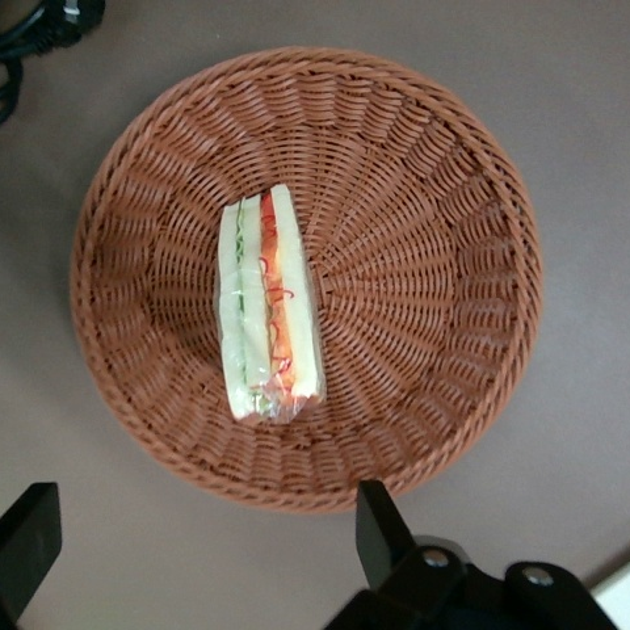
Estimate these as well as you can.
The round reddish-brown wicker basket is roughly 290 millimetres across.
